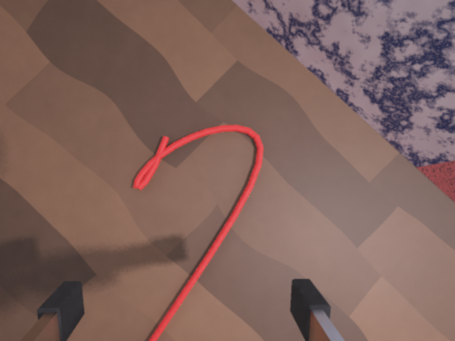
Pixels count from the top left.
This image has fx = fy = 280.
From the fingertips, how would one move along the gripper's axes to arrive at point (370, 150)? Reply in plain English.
The move that takes the tool tip to point (370, 150), in its own frame, is 0.136 m to the right, 0.059 m up and 0.103 m forward.
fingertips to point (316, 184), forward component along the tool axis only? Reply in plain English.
Moving straight along its axis, the tool tip reaches the level of point (316, 184) after 0.096 m.
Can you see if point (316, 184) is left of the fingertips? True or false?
false
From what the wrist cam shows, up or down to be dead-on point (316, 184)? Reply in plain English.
Seen from the hand camera, aiming at point (316, 184) calls for a shift up.
